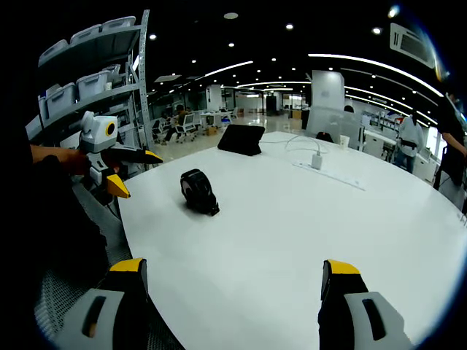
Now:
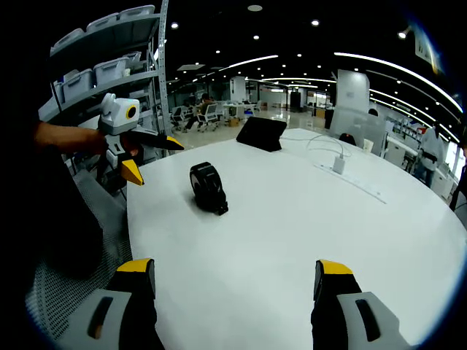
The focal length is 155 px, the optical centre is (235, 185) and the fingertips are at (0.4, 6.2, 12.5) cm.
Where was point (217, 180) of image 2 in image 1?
[208, 184]
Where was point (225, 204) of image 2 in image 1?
[216, 205]
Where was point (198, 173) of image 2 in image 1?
[189, 179]
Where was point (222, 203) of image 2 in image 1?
[214, 204]
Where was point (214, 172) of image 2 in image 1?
[204, 177]
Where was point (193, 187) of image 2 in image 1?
[184, 193]
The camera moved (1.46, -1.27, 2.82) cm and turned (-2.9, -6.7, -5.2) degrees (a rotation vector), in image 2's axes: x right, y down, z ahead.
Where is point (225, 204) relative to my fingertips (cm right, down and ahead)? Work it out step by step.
In image 1: (216, 205)
Lens distortion: small
Without the rotation = (216, 205) rotated by (2.9, 6.7, 5.2) degrees = (233, 196)
Disparity in x = 233 - 225 = 8 px, too small to triangulate
Estimated depth ≈ 31.2 cm
Right of the camera ≈ -1.9 cm
Down from the camera ≈ 3.7 cm
From the fingertips = (right, down, depth) - fingertips = (-1.9, 3.7, 31.2) - (0.4, 6.2, 12.5) = (-2.3, -2.5, 18.7) cm
Would the fingertips close on that exact spot? no
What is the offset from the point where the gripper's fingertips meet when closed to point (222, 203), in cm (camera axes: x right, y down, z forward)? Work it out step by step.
In image 1: (214, 204)
Lens distortion: small
Without the rotation = (214, 204) rotated by (2.9, 6.7, 5.2) degrees = (231, 195)
Disparity in x = 231 - 222 = 9 px, too small to triangulate
Estimated depth ≈ 31.1 cm
Right of the camera ≈ -2.5 cm
Down from the camera ≈ 3.5 cm
From the fingertips = (right, down, depth) - fingertips = (-2.5, 3.5, 31.1) - (0.4, 6.2, 12.5) = (-2.9, -2.7, 18.6) cm
Would the fingertips close on that exact spot? no
